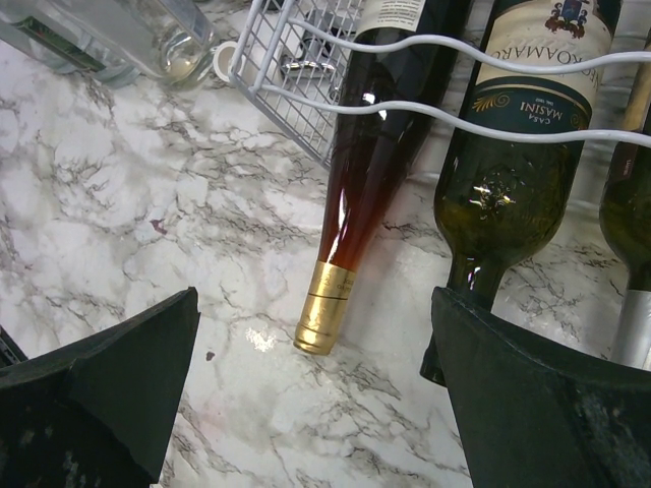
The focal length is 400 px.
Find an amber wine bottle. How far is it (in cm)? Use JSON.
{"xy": [376, 147], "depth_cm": 26.1}
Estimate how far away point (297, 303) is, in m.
0.331
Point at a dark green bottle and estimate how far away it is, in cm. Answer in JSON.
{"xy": [625, 216], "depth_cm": 20.9}
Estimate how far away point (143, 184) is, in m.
0.427
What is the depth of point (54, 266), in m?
0.456
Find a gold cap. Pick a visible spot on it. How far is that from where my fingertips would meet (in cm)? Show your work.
Where the fingertips would meet: pixel (313, 299), depth ≈ 14.9 cm
Gold cap: pixel (323, 309), depth ≈ 27.1 cm
Forward = object depth − fingertip depth = 27.1 − 14.9 = 12.2 cm
Right of the fingertips ≈ 0.3 cm
Down from the fingertips ≈ 2.3 cm
Total distance = √(forward² + right² + down²) = √(12.2² + 0.3² + 2.3²) = 12.4 cm
